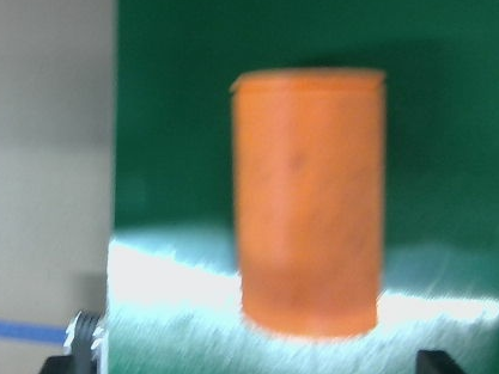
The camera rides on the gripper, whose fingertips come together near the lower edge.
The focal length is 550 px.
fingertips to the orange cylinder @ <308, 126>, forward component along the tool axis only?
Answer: 1.0 centimeters
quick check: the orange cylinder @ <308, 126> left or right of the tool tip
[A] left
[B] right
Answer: B
